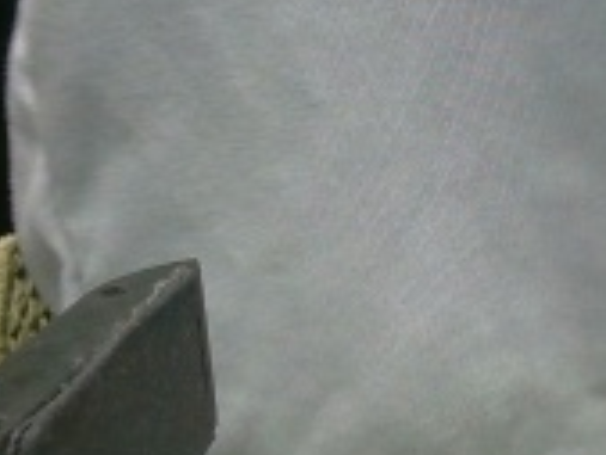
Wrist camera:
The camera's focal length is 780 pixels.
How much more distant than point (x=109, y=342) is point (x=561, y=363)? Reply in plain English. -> By about 6.6 centimetres.
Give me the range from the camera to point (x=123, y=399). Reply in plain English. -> Its depth is about 8.5 centimetres.
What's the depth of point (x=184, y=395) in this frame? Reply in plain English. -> It's about 10.0 centimetres away.
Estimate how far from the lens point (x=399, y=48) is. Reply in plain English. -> That's 13.8 centimetres.
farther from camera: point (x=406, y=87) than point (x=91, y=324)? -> yes
